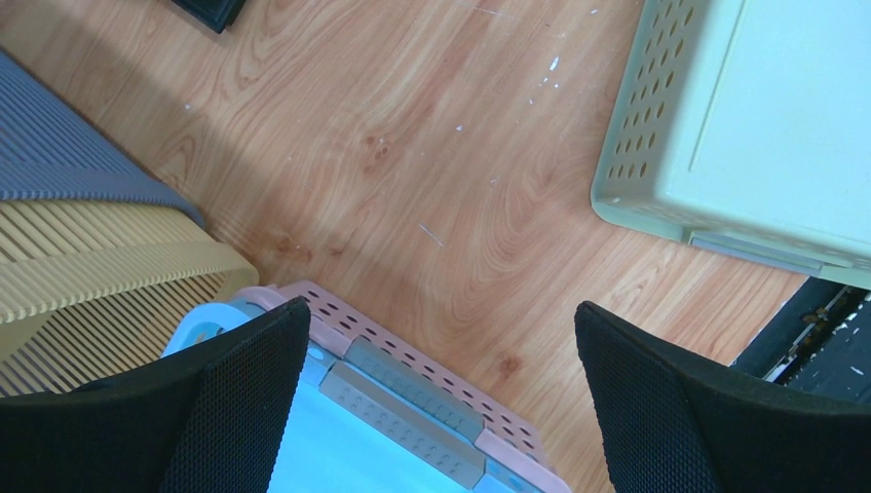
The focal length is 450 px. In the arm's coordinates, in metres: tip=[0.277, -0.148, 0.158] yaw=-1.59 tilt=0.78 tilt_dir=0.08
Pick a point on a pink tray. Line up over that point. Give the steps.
Pink tray: at (497, 446)
Spot straight below the gripper: (465, 258)
Gap right in the picture ≈ 0.023 m
Gap up in the picture ≈ -0.082 m
Picture right, in the arm's axes = (cos(yaw), sin(yaw)) = (cos(-1.59), sin(-1.59)) = (-0.019, -1.000)
Picture up, in the arm's axes = (-sin(yaw), cos(yaw)) = (1.000, -0.019)
Move = gap right × picture right + gap up × picture up = 0.023 × (-0.019, -1.000) + (-0.082) × (1.000, -0.019) = (-0.082, -0.021) m
Target = tip + move = (0.277, -0.148) + (-0.082, -0.021) = (0.195, -0.169) m
Length of the move = √((-0.082)² + (-0.021)²) = 0.085 m
Lined up before moving (within 0.02 m)? 0.085 ≥ 0.02, so no
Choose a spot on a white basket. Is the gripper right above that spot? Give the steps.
White basket: at (733, 172)
Spot straight below the gripper: (465, 258)
Gap right in the picture ≈ 0.123 m
Gap up in the picture ≈ 0.052 m
Picture right, in the arm's axes = (cos(yaw), sin(yaw)) = (cos(-1.59), sin(-1.59)) = (-0.019, -1.000)
Picture up, in the arm's axes = (-sin(yaw), cos(yaw)) = (1.000, -0.019)
Move = gap right × picture right + gap up × picture up = 0.123 × (-0.019, -1.000) + 0.052 × (1.000, -0.019) = (0.050, -0.124) m
Target = tip + move = (0.277, -0.148) + (0.050, -0.124) = (0.327, -0.272) m
Length of the move = √(0.050² + (-0.124)²) = 0.134 m
Lined up (within 0.02 m)? 0.134 ≥ 0.02, so no
